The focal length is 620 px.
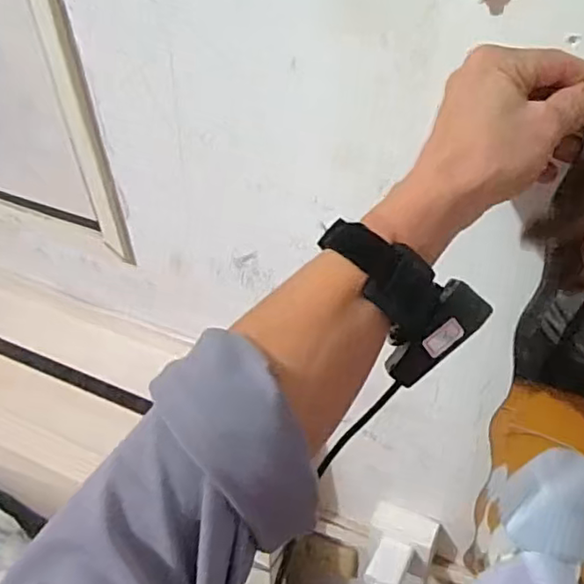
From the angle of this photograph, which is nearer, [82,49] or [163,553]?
[163,553]

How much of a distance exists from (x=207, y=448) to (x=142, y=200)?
482mm

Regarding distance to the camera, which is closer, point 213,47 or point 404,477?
point 213,47

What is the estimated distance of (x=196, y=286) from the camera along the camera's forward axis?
733 millimetres

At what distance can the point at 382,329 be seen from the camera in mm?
335

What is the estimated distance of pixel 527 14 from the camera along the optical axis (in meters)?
0.39

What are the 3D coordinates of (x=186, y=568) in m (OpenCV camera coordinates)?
(-0.042, 0.114, 0.256)

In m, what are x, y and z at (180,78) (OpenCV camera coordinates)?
(-0.094, -0.187, 0.583)

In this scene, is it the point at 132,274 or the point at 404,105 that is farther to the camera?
the point at 132,274

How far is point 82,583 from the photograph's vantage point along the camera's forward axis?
0.819 ft

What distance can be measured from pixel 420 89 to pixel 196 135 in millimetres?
236

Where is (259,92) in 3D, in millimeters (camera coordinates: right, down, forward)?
(-24, -169, 550)

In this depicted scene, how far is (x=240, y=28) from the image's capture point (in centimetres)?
52.5

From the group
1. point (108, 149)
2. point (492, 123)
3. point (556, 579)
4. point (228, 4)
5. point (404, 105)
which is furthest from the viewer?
point (108, 149)

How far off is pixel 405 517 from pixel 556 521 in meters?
0.21

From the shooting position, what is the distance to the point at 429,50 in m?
0.44

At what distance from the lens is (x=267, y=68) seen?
20.91 inches

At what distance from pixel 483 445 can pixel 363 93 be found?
0.38m

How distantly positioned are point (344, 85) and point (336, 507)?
638mm

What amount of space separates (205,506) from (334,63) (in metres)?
0.36

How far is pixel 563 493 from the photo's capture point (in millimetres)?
659

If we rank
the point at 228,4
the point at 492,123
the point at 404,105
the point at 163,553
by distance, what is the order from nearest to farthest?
the point at 163,553 → the point at 492,123 → the point at 404,105 → the point at 228,4

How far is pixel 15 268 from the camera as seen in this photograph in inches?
36.28
